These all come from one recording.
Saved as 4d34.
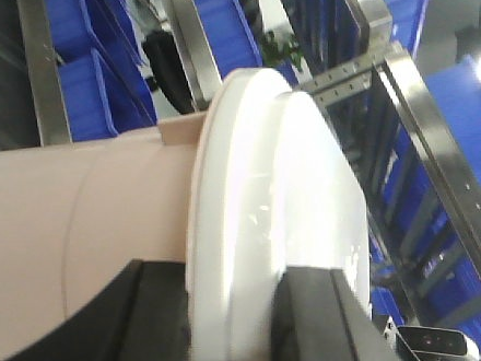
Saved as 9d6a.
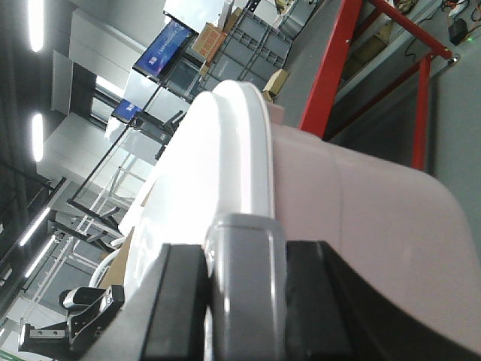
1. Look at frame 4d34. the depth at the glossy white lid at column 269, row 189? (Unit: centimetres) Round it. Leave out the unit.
12
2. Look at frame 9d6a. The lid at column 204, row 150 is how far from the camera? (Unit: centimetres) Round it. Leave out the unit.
19
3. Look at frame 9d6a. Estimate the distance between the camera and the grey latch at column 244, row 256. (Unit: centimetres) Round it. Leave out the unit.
10
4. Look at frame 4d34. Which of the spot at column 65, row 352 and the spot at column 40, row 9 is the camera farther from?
spot at column 40, row 9
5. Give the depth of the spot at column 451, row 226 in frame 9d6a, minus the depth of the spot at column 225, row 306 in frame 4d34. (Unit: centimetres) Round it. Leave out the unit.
10
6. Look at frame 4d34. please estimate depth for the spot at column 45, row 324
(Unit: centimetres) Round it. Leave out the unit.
14
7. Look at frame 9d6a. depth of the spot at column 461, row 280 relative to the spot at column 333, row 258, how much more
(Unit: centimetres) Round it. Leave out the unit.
10
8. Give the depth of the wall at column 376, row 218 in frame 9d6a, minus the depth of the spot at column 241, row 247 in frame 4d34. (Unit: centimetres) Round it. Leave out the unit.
8
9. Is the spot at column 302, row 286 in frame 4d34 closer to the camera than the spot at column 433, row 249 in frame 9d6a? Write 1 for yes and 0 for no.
1
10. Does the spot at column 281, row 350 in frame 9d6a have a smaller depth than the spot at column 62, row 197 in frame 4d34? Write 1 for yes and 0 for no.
1
